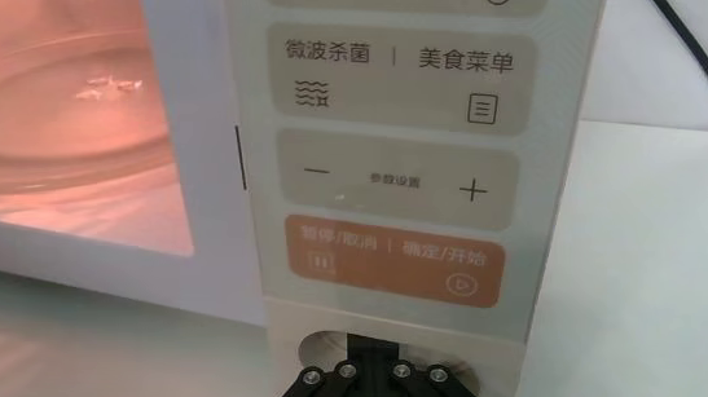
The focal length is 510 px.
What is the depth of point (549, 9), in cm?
9.8
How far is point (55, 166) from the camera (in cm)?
25.7
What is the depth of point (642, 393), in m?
0.200
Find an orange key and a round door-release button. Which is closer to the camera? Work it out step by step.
Orange key: at (391, 261), depth ~ 13.8 cm
Round door-release button: at (321, 349), depth ~ 17.4 cm
Comparison: 13.8 < 17.4
Answer: orange key
